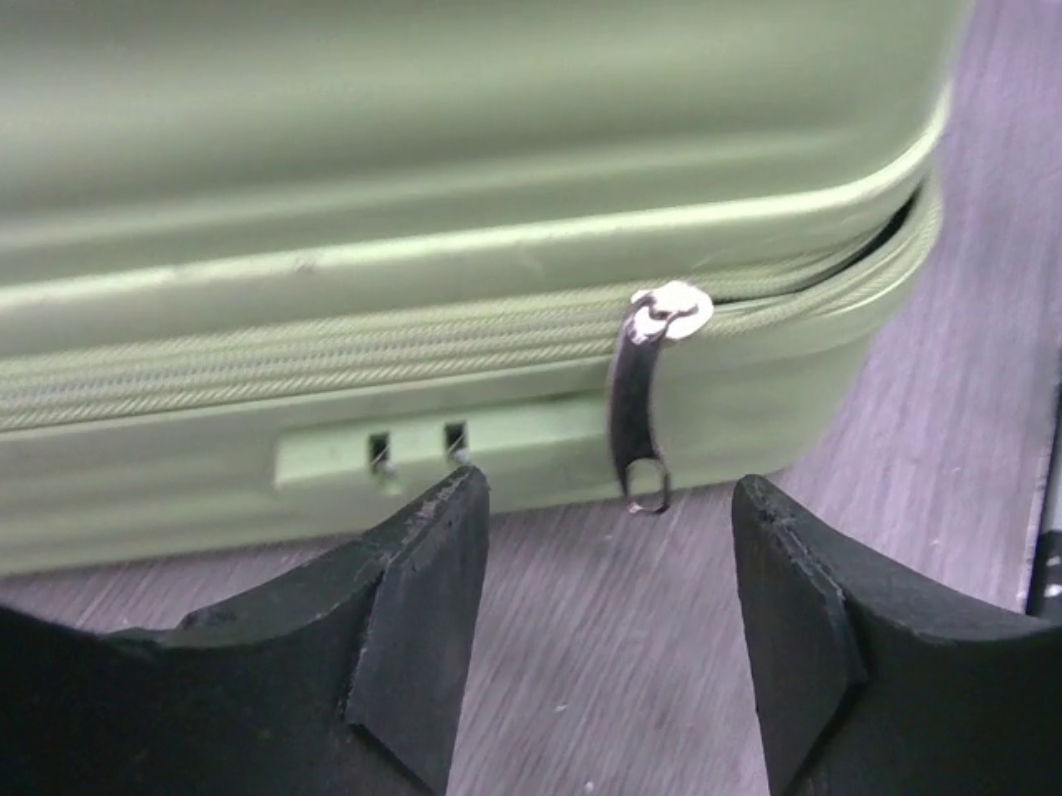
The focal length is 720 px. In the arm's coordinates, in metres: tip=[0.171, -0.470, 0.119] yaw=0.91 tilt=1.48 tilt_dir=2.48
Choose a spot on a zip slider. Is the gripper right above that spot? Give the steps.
Zip slider: pixel (667, 314)
Going straight down, the gripper lands at: (621, 631)
Offset right in the image ≈ 0.012 m
Offset up in the image ≈ 0.020 m
Image right, in the arm's axes = (cos(yaw), sin(yaw)) = (cos(0.91), sin(0.91)) = (0.614, 0.790)
Image up, in the arm's axes = (-sin(yaw), cos(yaw)) = (-0.790, 0.614)
Move = offset right * image right + offset up * image up = 0.012 * (0.614, 0.790) + 0.020 * (-0.790, 0.614) = (-0.008, 0.022) m
New position = tip + move = (0.171, -0.470) + (-0.008, 0.022) = (0.163, -0.448) m
Length of the move = sqrt((-0.008)^2 + 0.022^2) = 0.023 m
Lined up (within 0.02 m)? 0.023 >= 0.02, so no
